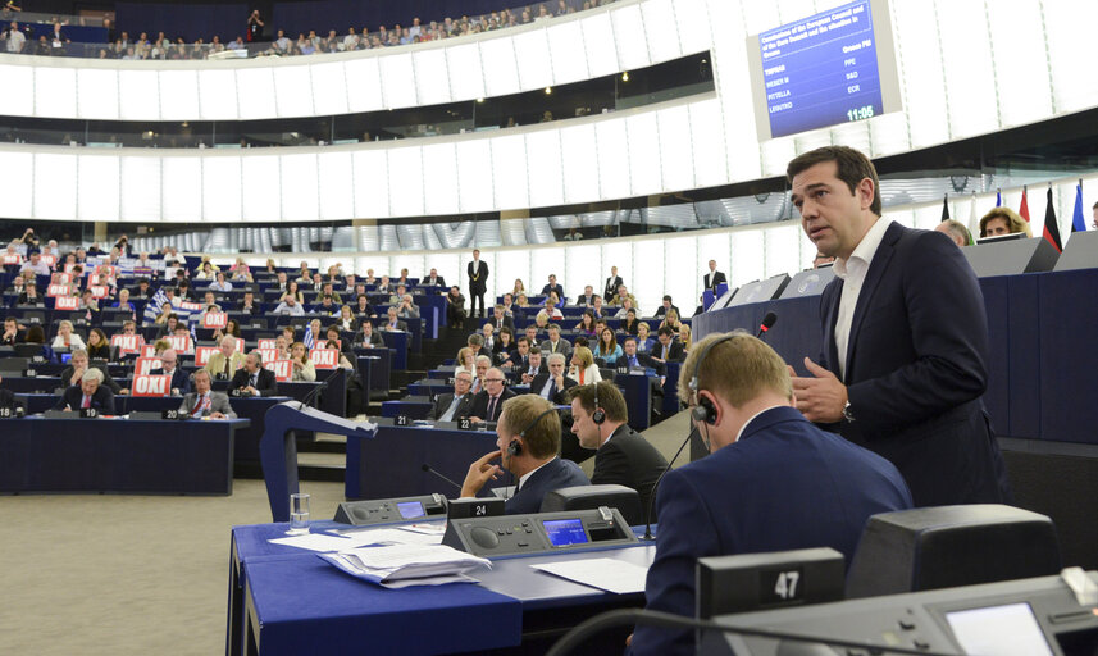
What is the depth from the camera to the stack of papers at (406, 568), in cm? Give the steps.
Edge pixels: (338, 569), (487, 559)
Actual span parallel to the image plane ≈ 33.3 cm
Span in the image = √((487 - 338)² + (569 - 559)²) = 149 px
Focal length ≈ 910 px
Distance = focal length × actual span / span in the image = 910 × 33.3 / 149 = 203.4 cm
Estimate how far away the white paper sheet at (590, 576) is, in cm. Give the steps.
Edge pixels: (532, 565), (645, 587)
Actual span parallel to the image plane ≈ 27.1 cm
Span in the image = √((645 - 532)² + (587 - 565)²) = 115 px
Distance = focal length × actual span / span in the image = 910 × 27.1 / 115 = 214.4 cm
